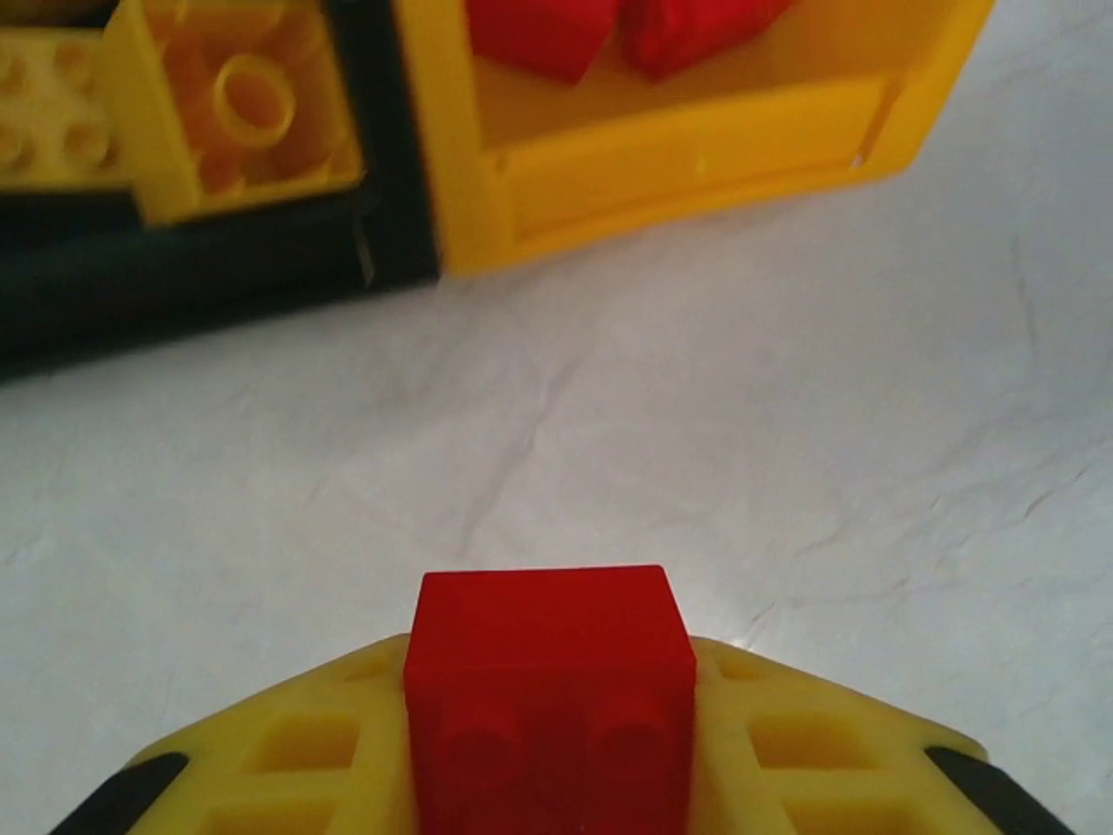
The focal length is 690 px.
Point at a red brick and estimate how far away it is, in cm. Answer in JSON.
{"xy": [543, 635], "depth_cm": 7.6}
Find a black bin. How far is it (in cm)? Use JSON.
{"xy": [176, 287], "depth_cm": 13.5}
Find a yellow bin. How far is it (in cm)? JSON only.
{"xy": [679, 157], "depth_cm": 15.0}
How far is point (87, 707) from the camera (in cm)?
17.3
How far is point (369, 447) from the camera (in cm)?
18.1
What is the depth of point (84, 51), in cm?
14.0
